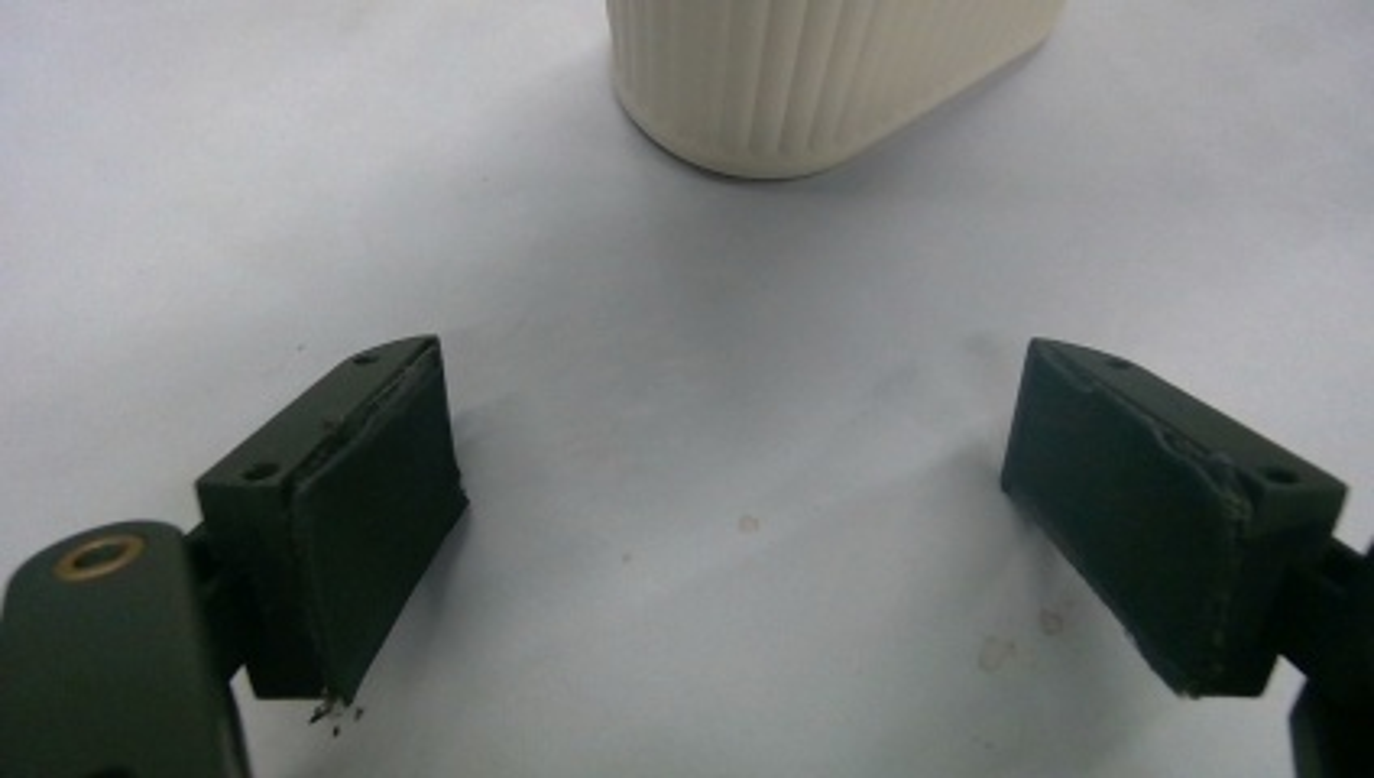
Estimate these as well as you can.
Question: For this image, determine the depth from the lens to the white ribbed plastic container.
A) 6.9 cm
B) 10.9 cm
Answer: B

